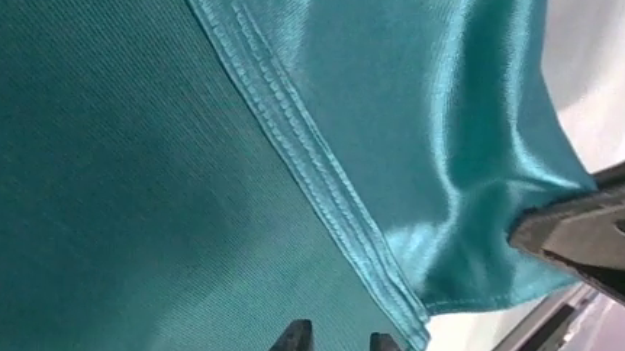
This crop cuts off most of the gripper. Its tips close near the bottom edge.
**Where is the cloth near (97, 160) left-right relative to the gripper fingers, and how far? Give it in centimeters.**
Left 4.3 centimeters

